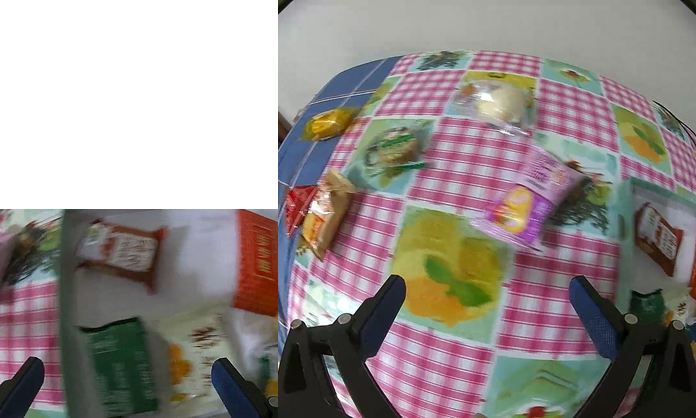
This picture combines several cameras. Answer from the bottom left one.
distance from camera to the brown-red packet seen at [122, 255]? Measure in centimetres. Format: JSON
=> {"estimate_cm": 16.7}
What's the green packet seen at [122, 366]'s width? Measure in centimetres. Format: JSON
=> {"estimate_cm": 4.4}
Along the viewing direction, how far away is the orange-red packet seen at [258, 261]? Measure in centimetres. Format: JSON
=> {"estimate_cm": 16.4}
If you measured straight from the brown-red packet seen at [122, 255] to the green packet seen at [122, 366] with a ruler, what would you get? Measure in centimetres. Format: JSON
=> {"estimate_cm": 8.9}
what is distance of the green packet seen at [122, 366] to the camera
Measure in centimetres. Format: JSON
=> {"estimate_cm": 14.2}
